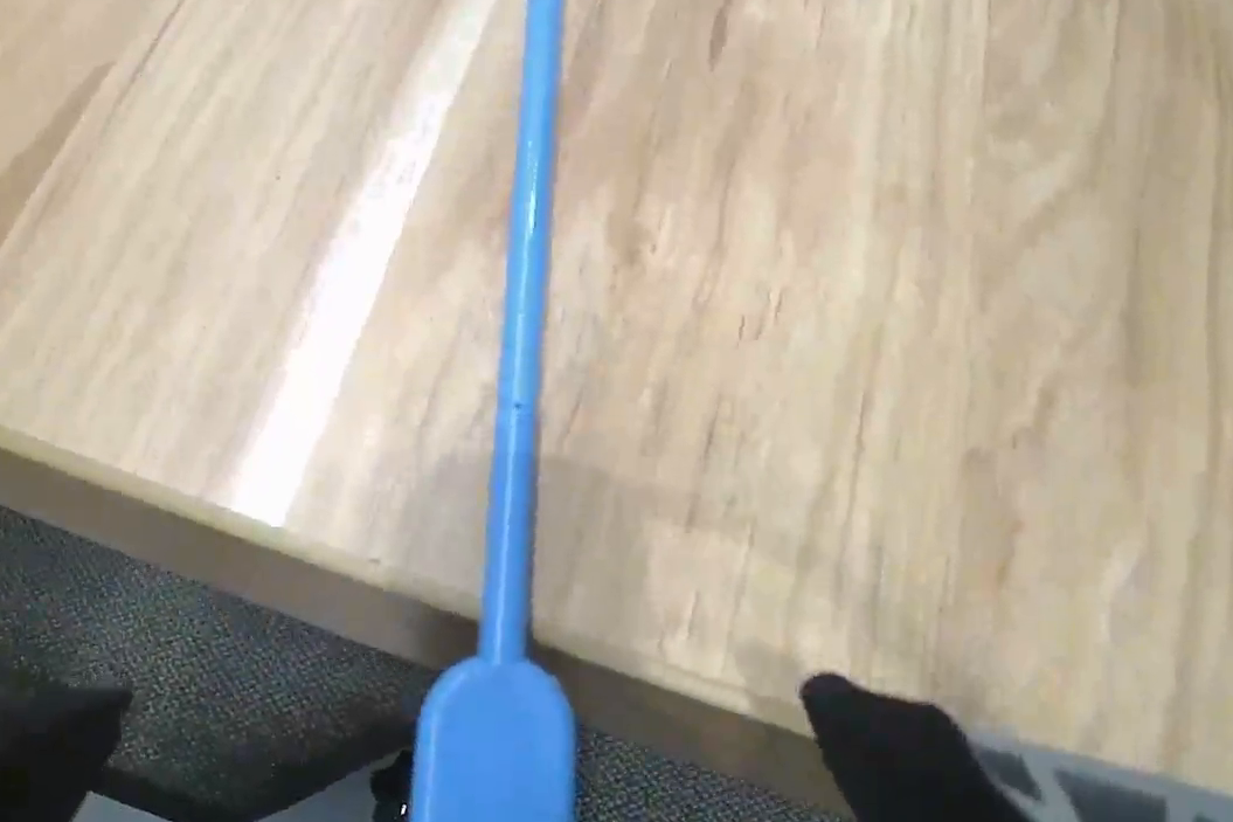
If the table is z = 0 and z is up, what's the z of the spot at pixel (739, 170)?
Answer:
It's 0 mm up.
